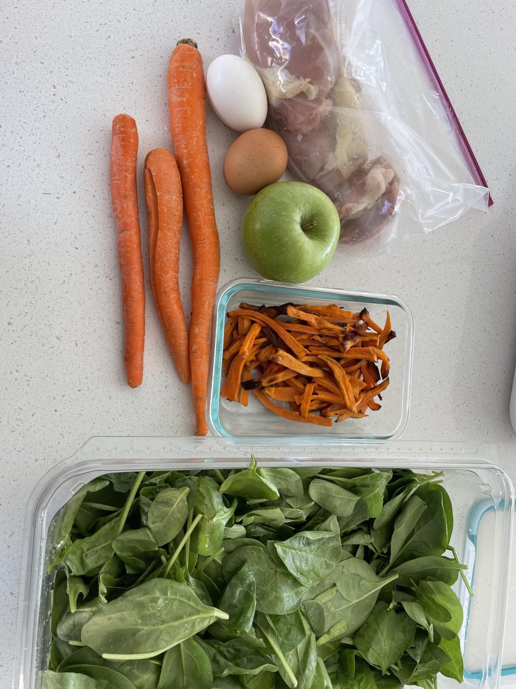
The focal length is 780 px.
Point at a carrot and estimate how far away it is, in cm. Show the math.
Location: (194, 207)
Edges: (186, 39), (206, 433)
Apparent span = √((206 - 186)² + (433 - 39)²) = 395 px
Real span ≈ 29.1 cm
Distance from the camera = focal length · real span / apparent span = 780 · 29.1 / 395 = 57.5 cm
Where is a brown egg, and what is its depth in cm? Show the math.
Location: (255, 161)
Edges: (230, 188), (278, 135)
Apparent span = √((278 - 230)² + (188 - 135)²) = 72 px
Real span ≈ 5.2 cm
Distance from the camera = focal length · real span / apparent span = 780 · 5.2 / 72 = 56.3 cm
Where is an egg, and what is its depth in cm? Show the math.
Location: (236, 93)
Edges: (219, 56), (253, 128)
Apparent span = √((253 - 219)² + (128 - 56)²) = 80 px
Real span ≈ 5.7 cm
Distance from the camera = focal length · real span / apparent span = 780 · 5.7 / 80 = 55.6 cm
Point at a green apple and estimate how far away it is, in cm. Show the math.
Location: (290, 231)
Edges: (273, 279), (307, 184)
Apparent span = √((307 - 273)² + (279 - 184)²) = 101 px
Real span ≈ 7.3 cm
Distance from the camera = focal length · real span / apparent span = 780 · 7.3 / 101 = 56.4 cm
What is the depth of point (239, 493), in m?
0.524
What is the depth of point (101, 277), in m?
0.562
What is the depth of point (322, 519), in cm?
54.8
